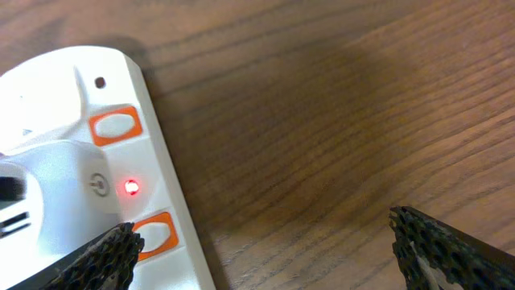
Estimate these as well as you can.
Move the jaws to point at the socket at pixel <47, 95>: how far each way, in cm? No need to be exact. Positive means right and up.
-10, 4
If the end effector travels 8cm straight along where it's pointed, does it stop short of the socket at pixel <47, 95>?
No
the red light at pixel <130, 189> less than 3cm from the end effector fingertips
No
